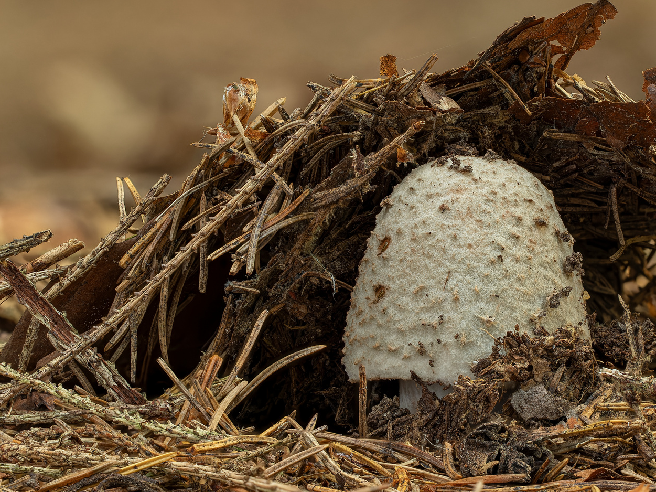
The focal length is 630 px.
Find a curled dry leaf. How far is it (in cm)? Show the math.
Location: (569, 29)
Endpoints: (509, 49), (617, 11)
Apparent size = sqrt((617 - 509)^2 + (49 - 11)^2) = 114 px
True size: about 2.1 cm
Distance = focal length * true size / apparent size = 630 * 2.1 / 114 = 11.6 cm
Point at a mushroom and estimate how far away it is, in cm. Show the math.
Location: (458, 273)
Endpoints: (348, 375), (550, 191)
Apparent size = sqrt((550 - 348)^2 + (375 - 191)^2) = 273 px
True size: about 4.7 cm
Distance = focal length * true size / apparent size = 630 * 4.7 / 273 = 10.8 cm
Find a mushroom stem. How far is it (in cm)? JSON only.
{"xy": [416, 393], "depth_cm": 10.8}
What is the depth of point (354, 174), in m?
0.113
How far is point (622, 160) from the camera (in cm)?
12.2
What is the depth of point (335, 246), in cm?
12.2
